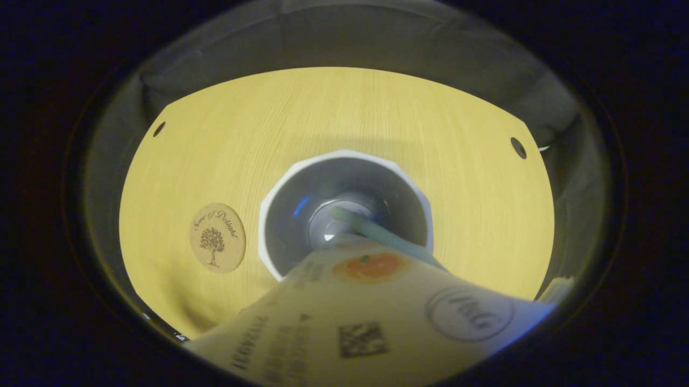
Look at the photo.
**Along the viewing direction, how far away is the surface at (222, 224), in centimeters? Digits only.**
15.4

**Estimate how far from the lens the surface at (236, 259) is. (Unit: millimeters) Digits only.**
145

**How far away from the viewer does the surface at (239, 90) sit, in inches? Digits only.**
9.0

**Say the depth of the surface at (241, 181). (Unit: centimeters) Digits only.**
17.2

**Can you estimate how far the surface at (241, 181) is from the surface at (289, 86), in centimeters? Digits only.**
19.9

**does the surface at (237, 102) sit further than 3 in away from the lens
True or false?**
true

